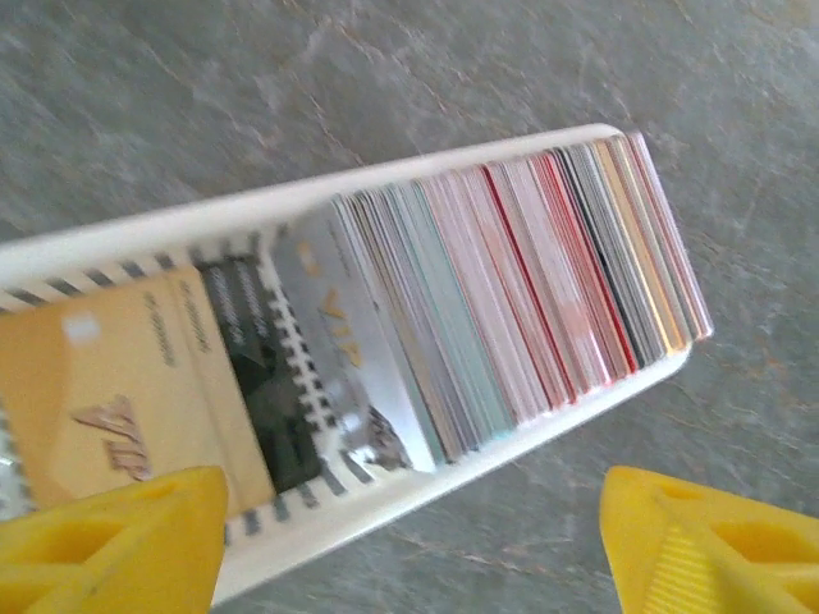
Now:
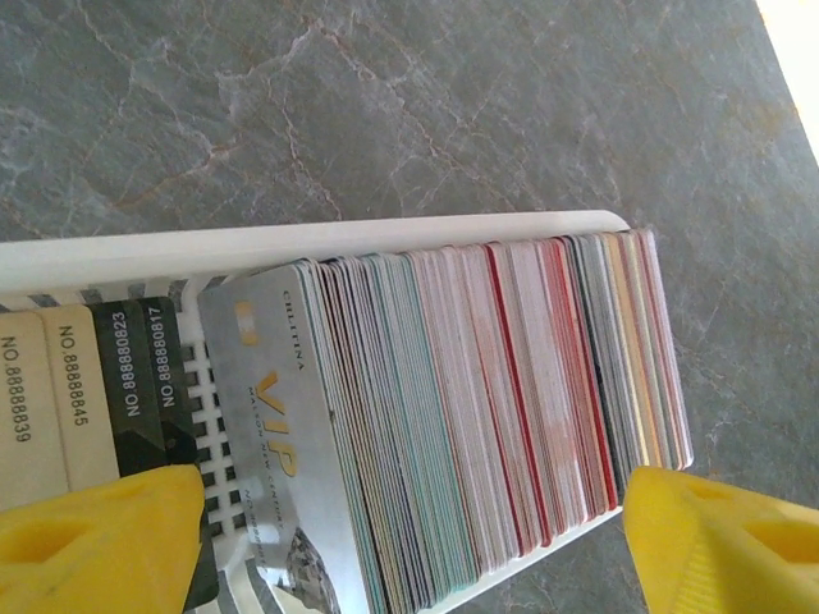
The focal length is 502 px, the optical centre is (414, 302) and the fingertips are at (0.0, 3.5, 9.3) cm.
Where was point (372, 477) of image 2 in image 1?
[414, 349]
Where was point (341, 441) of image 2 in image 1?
[386, 325]
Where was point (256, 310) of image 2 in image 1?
[311, 245]
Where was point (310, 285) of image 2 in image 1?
[344, 213]
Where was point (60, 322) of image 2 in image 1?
[179, 279]
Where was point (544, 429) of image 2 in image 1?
[557, 307]
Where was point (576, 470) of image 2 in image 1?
[592, 339]
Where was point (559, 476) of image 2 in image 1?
[577, 345]
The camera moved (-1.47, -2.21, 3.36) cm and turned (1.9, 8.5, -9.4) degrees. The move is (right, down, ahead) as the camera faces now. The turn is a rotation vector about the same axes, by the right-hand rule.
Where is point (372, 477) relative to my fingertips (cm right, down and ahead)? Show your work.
Same point in image 1: (414, 349)
Lens distortion: small
With the camera's turn undone = (414, 349) rotated by (-1.9, -8.5, 9.4) degrees = (330, 360)
Shift in y = 360 − 477 = -117 px
Pixels from centre = 360 − 302 = 58 px
Depth = (focal length × move down − pixels from centre × move ahead) ÷ shift = (502 × (-2.21) − 58 × 3.36) ÷ (-117) = (-1109.42 − 194.88) ÷ (-117) = -1304.3 ÷ (-117) = 11.1 cm
Right of the camera = (x − centre x) × depth ÷ focal length = (372 − 414) × 11.1 ÷ 502 = -0.9 cm
Down from the camera = (y − centre y) × depth ÷ focal length = (477 − 302) × 11.1 ÷ 502 = 3.9 cm
Offset = (right, down, depth) − fingertips = (-0.9, 3.9, 11.1) − (0.0, 3.5, 9.3) = (-0.9, 0.4, 1.8) cm
If I closed now, would that point be between the fingertips? maybe
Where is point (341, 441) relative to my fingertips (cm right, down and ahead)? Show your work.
Same point in image 1: (386, 325)
Lens distortion: small
With the camera's turn undone = (386, 325) rotated by (-1.9, -8.5, 9.4) degrees = (305, 331)
Shift in y = 331 − 441 = -110 px
Pixels from centre = 331 − 302 = 29 px
Depth = (focal length × move down − pixels from centre × move ahead) ÷ shift = (502 × (-2.21) − 29 × 3.36) ÷ (-110) = (-1109.42 − 97.44) ÷ (-110) = -1206.86 ÷ (-110) = 11.0 cm
Right of the camera = (x − centre x) × depth ÷ focal length = (341 − 414) × 11.0 ÷ 502 = -1.6 cm
Down from the camera = (y − centre y) × depth ÷ focal length = (441 − 302) × 11.0 ÷ 502 = 3.0 cm
Offset = (right, down, depth) − fingertips = (-1.6, 3.0, 11.0) − (0.0, 3.5, 9.3) = (-1.6, -0.5, 1.7) cm
If I closed now, would that point be between the fingertips? no
